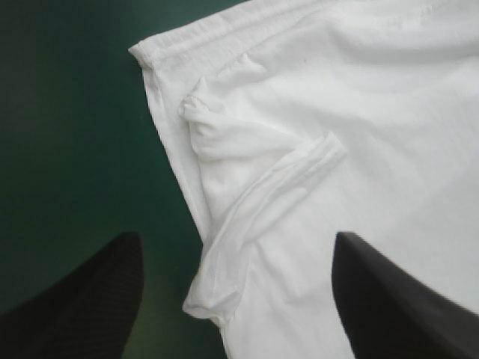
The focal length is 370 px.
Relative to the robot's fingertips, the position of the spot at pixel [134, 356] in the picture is lower.
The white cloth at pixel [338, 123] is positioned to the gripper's right.
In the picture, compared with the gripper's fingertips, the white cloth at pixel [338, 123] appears higher.
